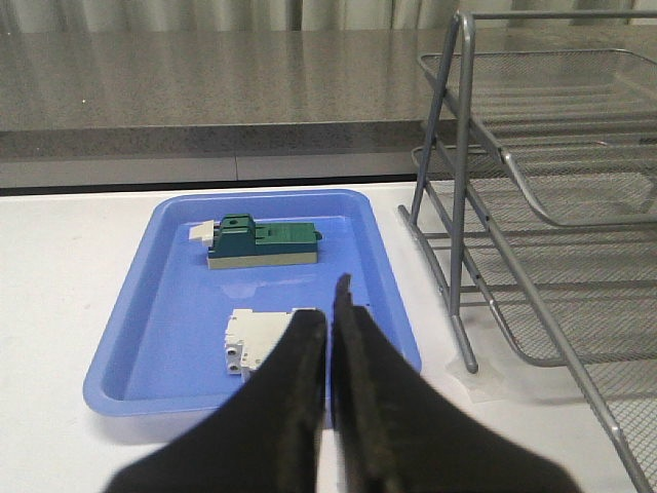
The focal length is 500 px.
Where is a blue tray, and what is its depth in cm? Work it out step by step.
Location: (158, 359)
Edges: (110, 318), (389, 265)
Apparent span = √((389 − 110)² + (318 − 265)²) = 284 px
Actual span ≈ 26.6 cm
Distance = focal length × actual span ÷ apparent span = 500 × 26.6 ÷ 284 = 46.8 cm
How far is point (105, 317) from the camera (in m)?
0.491
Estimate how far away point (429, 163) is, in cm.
56.8
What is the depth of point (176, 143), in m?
0.677
